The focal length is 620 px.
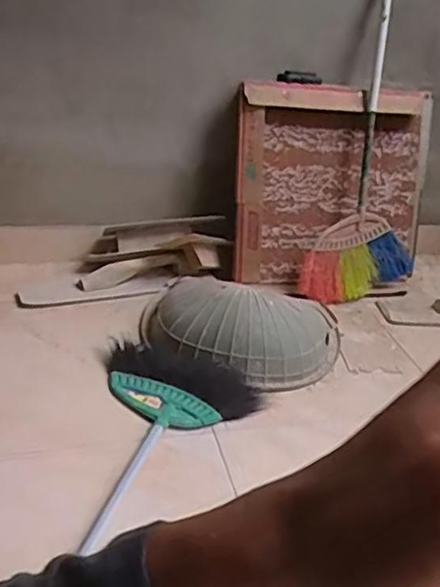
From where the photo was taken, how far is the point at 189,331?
1.245 metres

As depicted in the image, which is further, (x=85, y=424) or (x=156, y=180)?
(x=156, y=180)

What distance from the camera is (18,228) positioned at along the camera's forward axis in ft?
5.151

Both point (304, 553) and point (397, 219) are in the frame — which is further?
point (397, 219)

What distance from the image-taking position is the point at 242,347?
1212mm

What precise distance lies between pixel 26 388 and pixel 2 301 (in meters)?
0.325

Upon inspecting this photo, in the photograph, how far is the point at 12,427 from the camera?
1.080 metres

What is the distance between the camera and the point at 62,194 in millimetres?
1557

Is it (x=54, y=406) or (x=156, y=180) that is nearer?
(x=54, y=406)

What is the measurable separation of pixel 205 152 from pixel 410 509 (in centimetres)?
151.6

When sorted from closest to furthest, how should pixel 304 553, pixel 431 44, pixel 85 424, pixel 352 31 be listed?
1. pixel 304 553
2. pixel 85 424
3. pixel 352 31
4. pixel 431 44

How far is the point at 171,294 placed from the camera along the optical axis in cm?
138.7

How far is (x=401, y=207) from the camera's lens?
166.0cm

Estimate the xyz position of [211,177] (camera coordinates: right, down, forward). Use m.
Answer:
(-0.021, -0.313, 1.669)

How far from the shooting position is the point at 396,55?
160.9cm

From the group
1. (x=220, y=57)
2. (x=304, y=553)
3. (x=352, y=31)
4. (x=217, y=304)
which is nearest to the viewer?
(x=304, y=553)

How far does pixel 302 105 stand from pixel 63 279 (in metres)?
0.734

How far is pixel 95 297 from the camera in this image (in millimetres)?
1465

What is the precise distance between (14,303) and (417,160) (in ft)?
3.602

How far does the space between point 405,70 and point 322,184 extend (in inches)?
15.34

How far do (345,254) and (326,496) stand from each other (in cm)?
139.4

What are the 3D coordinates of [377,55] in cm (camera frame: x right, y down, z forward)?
(40.6, -61.2, 157.1)

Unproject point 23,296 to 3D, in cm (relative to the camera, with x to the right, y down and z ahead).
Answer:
(-44.4, 0.5, 142.8)
